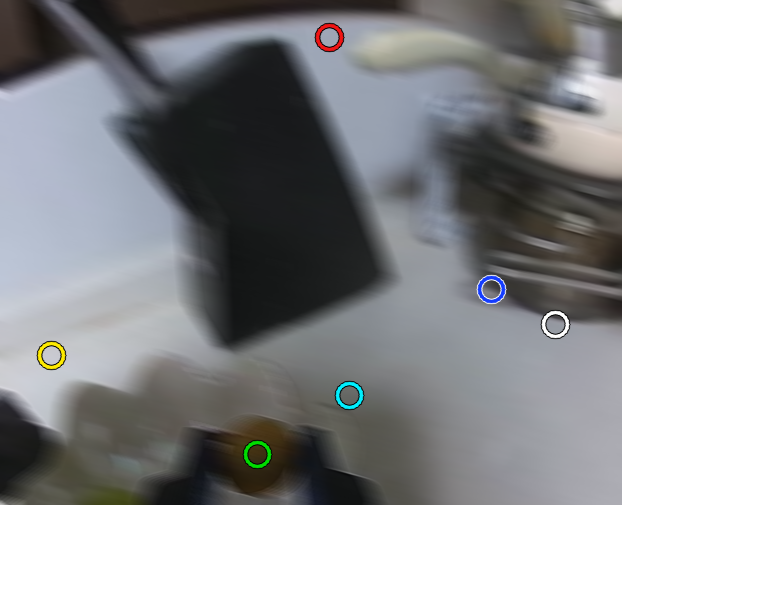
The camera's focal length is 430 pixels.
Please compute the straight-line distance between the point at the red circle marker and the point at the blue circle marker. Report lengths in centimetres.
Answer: About 28.7 cm
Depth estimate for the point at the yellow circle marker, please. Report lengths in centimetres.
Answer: About 35.2 cm
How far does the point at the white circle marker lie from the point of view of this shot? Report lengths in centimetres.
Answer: About 34.4 cm
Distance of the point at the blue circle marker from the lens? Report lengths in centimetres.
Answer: About 39.6 cm
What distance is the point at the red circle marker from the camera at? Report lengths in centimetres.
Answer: About 38.0 cm
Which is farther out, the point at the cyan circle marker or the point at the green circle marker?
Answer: The point at the cyan circle marker
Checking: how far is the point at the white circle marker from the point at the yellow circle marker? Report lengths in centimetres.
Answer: About 48.0 cm
